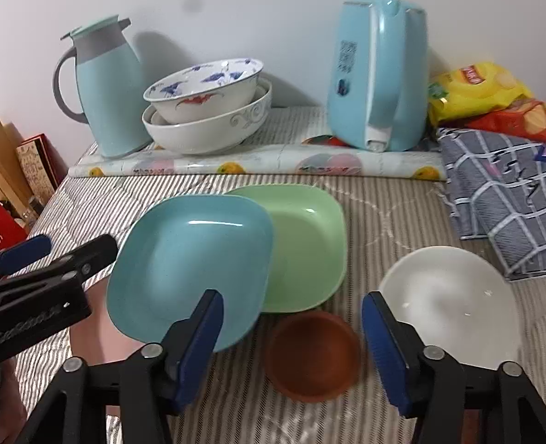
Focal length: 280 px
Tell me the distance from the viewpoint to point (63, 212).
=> Somewhere near 0.376 m.
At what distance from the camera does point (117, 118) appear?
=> Point (117, 118) sits about 0.393 m away.
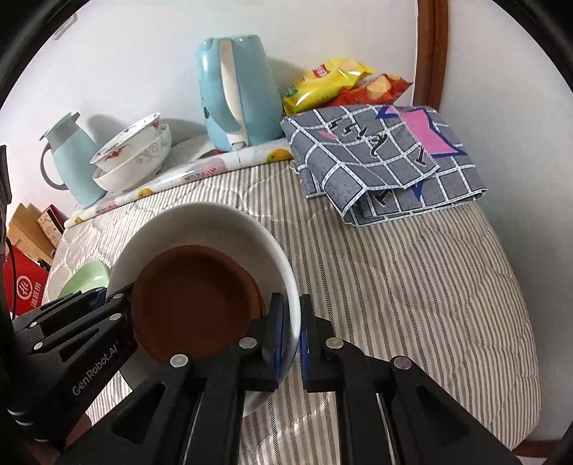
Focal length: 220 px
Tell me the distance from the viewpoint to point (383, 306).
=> Somewhere near 0.194 m.
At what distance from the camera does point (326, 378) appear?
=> Point (326, 378) sits about 0.064 m away.
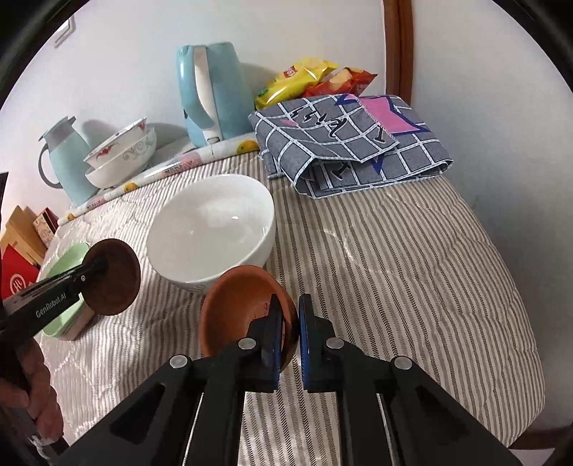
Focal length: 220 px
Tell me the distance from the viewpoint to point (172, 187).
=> Somewhere near 0.325 m.
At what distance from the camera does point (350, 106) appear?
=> Point (350, 106) sits about 0.279 m away.
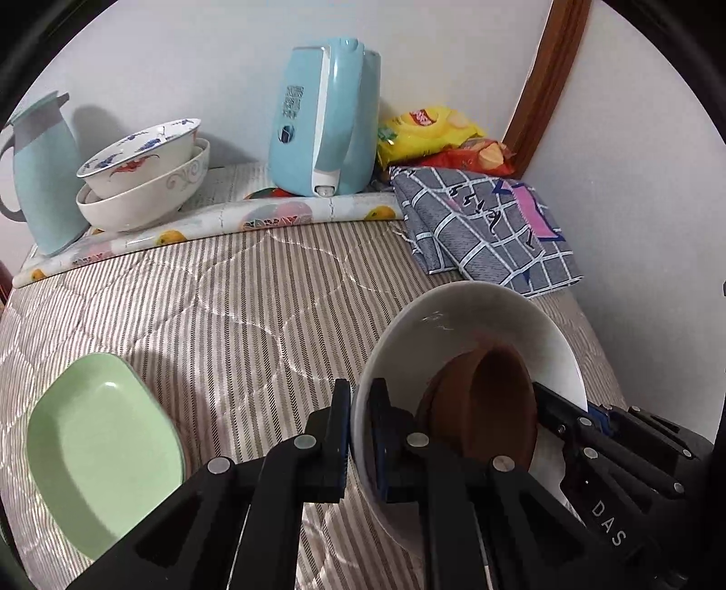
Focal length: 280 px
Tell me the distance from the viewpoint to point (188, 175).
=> Somewhere near 0.235 m.
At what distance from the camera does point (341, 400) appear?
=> Point (341, 400) sits about 0.096 m away.
